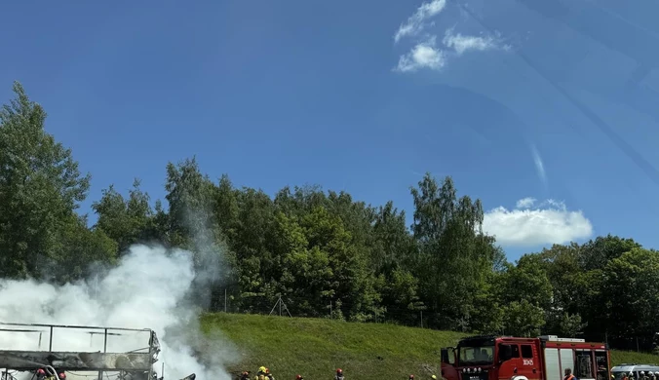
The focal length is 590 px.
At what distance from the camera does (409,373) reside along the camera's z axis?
34031 mm

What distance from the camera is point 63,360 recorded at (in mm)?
13625

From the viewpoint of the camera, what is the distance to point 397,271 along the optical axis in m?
60.6

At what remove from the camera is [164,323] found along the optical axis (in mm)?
23797

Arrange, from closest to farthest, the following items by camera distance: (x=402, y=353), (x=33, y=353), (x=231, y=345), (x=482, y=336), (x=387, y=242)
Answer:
(x=33, y=353) < (x=482, y=336) < (x=231, y=345) < (x=402, y=353) < (x=387, y=242)

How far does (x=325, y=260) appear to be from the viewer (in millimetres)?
53156

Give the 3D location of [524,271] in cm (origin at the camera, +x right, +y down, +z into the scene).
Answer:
(1935, 806, 5797)

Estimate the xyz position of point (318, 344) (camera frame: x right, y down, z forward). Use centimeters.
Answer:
(-66, 911, 3453)

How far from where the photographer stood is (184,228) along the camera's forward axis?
51.0 meters

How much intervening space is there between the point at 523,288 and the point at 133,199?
145 feet

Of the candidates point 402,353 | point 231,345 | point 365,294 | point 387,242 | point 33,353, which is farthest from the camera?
point 387,242

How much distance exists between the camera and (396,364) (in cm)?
3469

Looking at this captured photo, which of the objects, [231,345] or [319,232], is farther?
[319,232]

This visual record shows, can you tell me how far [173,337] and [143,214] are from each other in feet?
138

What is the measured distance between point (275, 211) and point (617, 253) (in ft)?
148

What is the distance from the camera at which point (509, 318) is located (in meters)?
54.3

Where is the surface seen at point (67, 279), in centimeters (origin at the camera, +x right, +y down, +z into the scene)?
(-1475, 503, 3300)

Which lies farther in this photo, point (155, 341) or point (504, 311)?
point (504, 311)

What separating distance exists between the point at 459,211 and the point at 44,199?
37.8 meters

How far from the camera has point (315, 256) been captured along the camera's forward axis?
53.7 m

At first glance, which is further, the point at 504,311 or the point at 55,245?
the point at 504,311

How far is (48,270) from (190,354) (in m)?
13.8

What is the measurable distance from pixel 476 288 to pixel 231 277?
23592 millimetres
